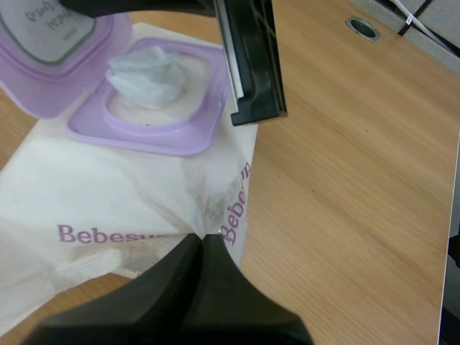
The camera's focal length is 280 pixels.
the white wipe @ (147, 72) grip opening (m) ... 0.042
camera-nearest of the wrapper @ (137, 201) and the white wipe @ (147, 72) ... wrapper
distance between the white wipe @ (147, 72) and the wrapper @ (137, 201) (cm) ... 7.3
